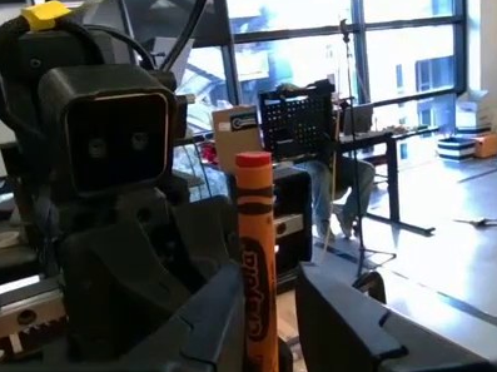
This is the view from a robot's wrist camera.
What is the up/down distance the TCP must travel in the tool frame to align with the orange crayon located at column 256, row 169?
Up: 0.030 m
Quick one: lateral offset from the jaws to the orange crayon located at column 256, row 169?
Left: 0.006 m
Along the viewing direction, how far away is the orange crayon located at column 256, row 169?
Roughly 0.098 m
